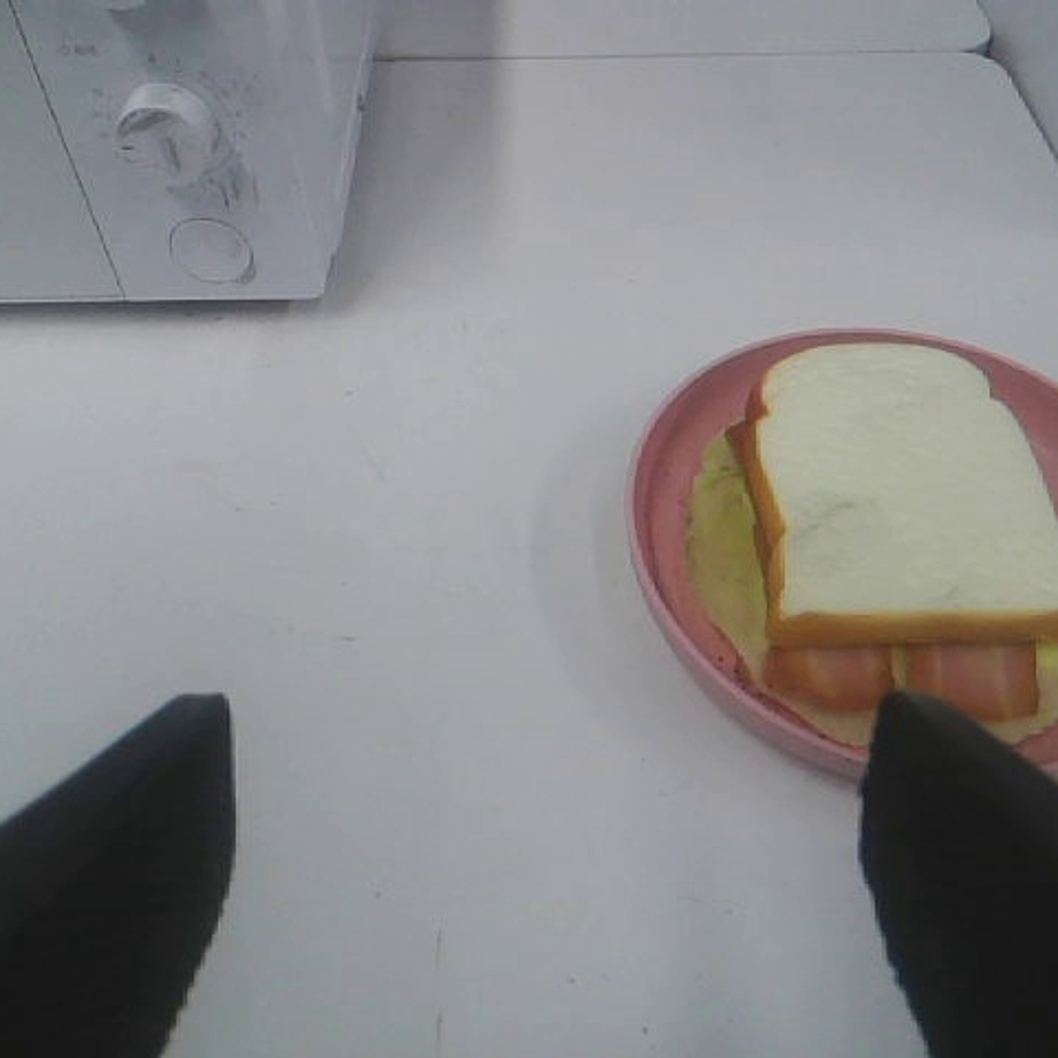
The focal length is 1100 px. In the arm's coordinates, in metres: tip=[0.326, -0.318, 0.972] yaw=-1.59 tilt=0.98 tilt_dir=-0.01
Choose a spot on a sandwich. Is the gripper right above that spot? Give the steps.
Sandwich: at (902, 530)
Spot straight below the gripper: below the picture
Gap right in the picture ≈ 0.124 m
Gap up in the picture ≈ 0.166 m
Picture right, in the arm's axes = (cos(yaw), sin(yaw)) = (cos(-1.59), sin(-1.59)) = (-0.019, -1.000)
Picture up, in the arm's axes = (-sin(yaw), cos(yaw)) = (1.000, -0.019)
Move = gap right * picture right + gap up * picture up = 0.124 * (-0.019, -1.000) + 0.166 * (1.000, -0.019) = (0.164, -0.127) m
Goal = tip + move = (0.326, -0.318) + (0.164, -0.127) = (0.490, -0.445) m
Length of the move = sqrt(0.164^2 + (-0.127)^2) = 0.207 m
Lined up (within 0.02 m)? 0.207 >= 0.02, so no
